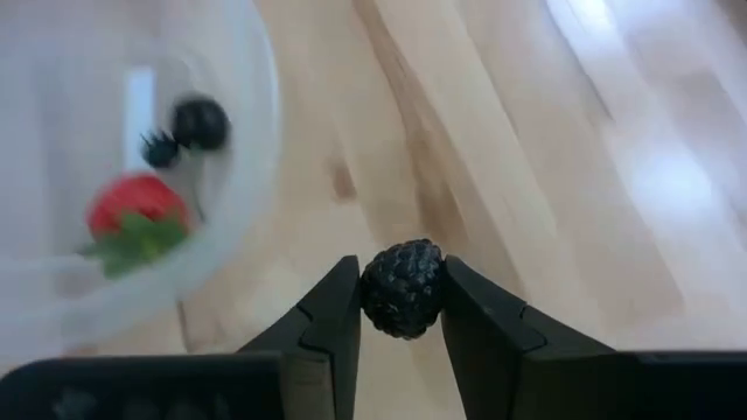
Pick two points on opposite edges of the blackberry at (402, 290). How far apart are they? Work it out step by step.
Real span ≈ 2.5 cm
Edges: (402, 243), (402, 337)
Span in the image = 337 − 243 = 94 px
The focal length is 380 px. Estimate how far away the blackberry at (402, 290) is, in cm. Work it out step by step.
Depth = focal length × real span / span in the image = 380 × 2.5 / 94 = 10.1 cm
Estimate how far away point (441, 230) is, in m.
0.179
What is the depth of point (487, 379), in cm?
7.3
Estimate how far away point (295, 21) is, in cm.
20.4
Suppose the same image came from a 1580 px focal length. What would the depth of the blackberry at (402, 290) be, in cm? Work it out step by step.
Depth = focal length × real span / span in the image = 1580 × 2.5 / 94 = 42.0 cm
